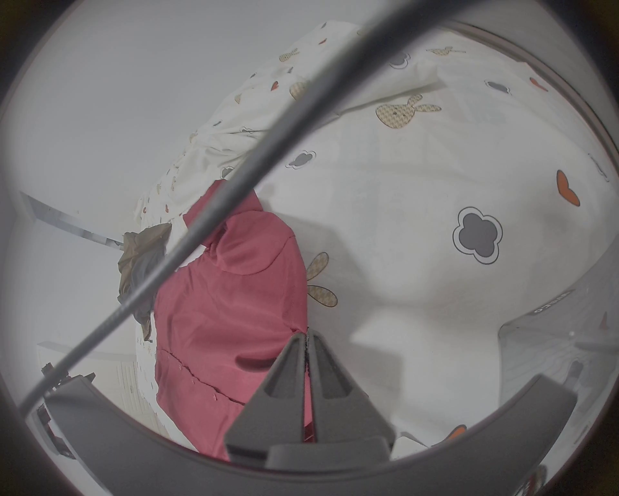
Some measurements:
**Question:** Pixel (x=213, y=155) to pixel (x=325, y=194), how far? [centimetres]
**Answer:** 33.2

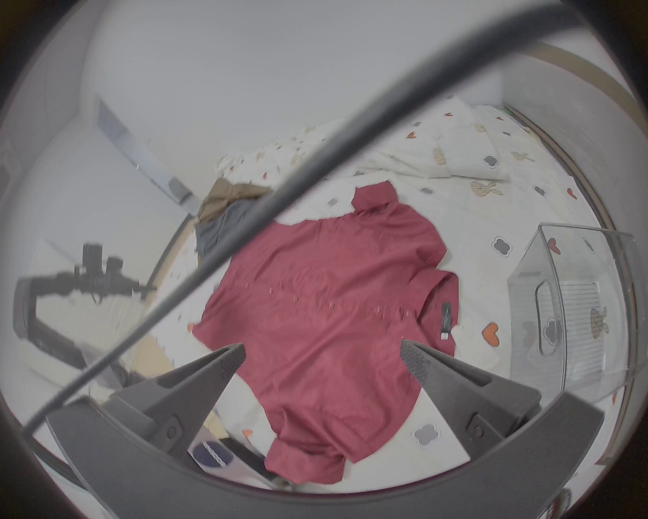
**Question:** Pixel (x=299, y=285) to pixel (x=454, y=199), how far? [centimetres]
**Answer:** 43.8

